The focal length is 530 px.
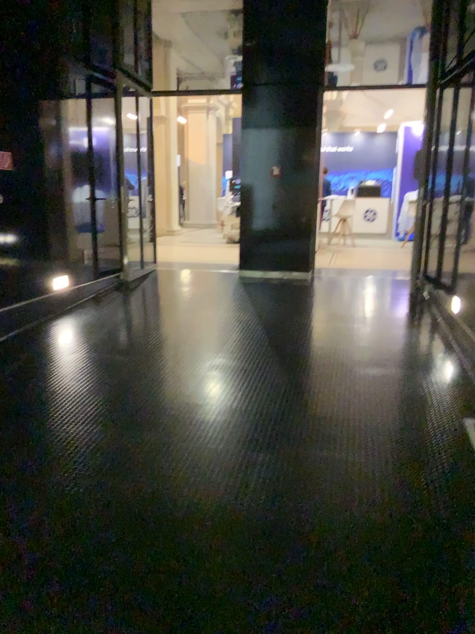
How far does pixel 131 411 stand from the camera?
3.51 meters

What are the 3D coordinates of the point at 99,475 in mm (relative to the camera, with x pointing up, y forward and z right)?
(-836, 2670, -696)

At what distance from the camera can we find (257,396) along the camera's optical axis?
3.69 metres

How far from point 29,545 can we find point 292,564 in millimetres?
1090

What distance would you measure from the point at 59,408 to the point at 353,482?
1.94 m

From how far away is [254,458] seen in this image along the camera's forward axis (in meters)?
2.87

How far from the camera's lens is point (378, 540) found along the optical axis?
7.45ft

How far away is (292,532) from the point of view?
7.66 ft

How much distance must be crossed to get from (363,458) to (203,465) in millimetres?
870

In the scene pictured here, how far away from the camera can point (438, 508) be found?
2443 millimetres

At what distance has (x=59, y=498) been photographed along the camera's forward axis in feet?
8.26

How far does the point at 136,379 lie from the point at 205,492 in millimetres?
1566

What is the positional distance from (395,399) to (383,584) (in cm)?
154

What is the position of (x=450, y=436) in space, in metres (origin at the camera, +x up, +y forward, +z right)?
(-0.71, 2.99, 1.21)

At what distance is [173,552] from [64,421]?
144 cm

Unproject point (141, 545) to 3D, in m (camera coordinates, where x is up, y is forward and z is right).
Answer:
(-0.99, 2.23, -0.40)

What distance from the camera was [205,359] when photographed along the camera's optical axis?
4.31m

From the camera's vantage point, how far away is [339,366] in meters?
3.92
